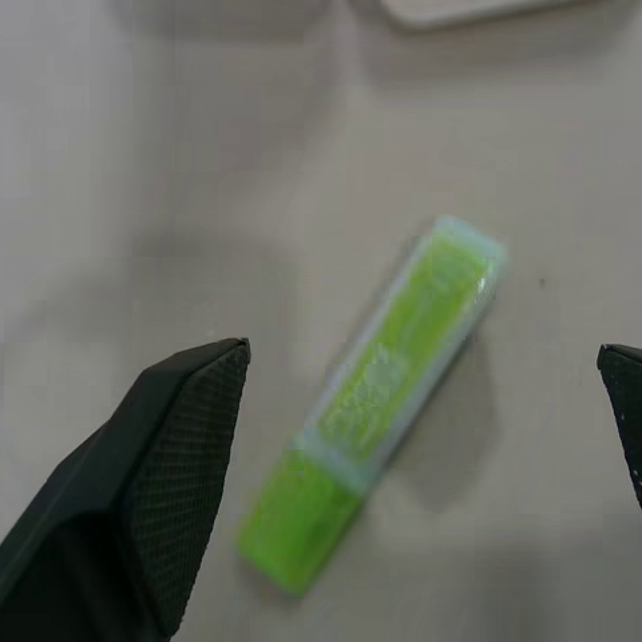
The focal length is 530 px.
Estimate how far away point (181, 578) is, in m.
0.071
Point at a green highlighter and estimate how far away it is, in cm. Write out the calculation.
Location: (377, 392)
Edges: (262, 570), (477, 231)
Apparent span = sqrt((477 - 262)^2 + (570 - 231)^2) = 401 px
Real span: about 10.7 cm
Distance = focal length * real span / apparent span = 530 * 10.7 / 401 = 14.1 cm
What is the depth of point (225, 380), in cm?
9.0
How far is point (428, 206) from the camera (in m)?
0.150
